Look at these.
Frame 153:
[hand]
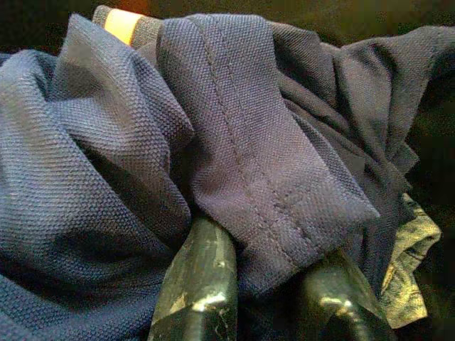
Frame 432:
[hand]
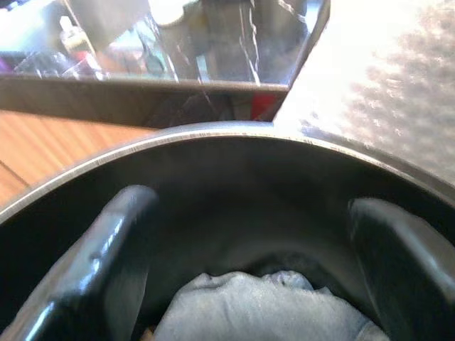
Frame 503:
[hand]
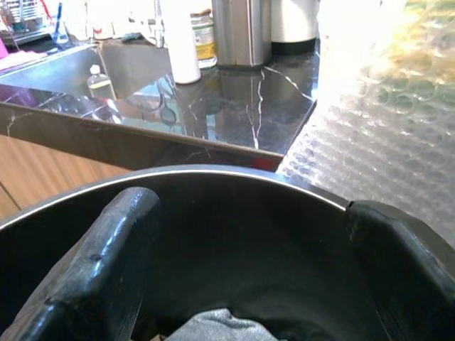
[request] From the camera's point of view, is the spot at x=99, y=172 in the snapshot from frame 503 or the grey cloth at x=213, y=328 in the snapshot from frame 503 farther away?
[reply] The spot at x=99, y=172 in the snapshot from frame 503.
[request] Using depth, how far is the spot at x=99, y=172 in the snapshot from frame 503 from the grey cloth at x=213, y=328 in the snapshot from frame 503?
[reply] 444 millimeters.
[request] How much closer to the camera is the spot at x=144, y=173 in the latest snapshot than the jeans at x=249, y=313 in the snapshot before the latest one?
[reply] 61 millimeters.
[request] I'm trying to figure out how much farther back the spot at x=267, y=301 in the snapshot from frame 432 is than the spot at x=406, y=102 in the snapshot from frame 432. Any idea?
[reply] 122 millimeters.
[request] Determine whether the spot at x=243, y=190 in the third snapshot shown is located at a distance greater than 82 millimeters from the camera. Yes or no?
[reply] Yes.
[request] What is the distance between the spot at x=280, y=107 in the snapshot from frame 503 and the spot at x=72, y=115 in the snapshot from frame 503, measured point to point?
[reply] 389 millimeters.
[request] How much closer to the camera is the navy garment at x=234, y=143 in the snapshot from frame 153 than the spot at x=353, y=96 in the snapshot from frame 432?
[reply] 71 millimeters.
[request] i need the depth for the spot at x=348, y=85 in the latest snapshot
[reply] 147 millimeters.
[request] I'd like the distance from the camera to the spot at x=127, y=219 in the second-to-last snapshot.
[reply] 74 millimeters.
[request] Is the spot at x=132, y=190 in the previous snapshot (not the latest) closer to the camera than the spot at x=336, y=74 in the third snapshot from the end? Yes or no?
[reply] Yes.
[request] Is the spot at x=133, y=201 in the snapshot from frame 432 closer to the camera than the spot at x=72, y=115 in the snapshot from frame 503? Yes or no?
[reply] Yes.
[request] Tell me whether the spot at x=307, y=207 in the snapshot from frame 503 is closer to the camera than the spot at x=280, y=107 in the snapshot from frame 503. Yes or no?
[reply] Yes.
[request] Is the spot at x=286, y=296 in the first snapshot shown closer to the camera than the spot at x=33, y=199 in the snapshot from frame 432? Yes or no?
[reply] Yes.
